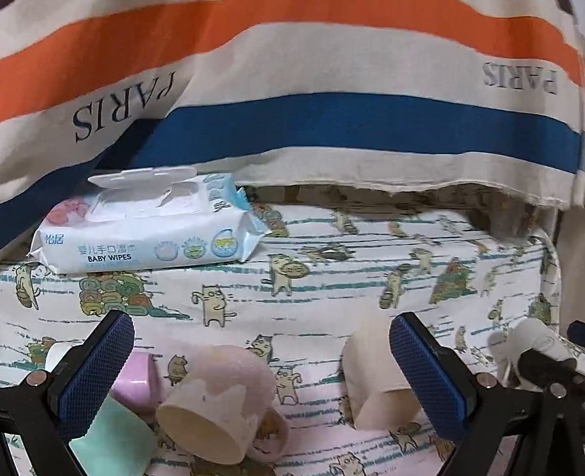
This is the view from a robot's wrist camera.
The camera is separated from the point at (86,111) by 19.4 centimeters.
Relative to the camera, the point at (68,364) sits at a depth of 6.5 centimeters.
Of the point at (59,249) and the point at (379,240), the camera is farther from the point at (379,240).
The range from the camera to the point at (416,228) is 41.4 centimeters.
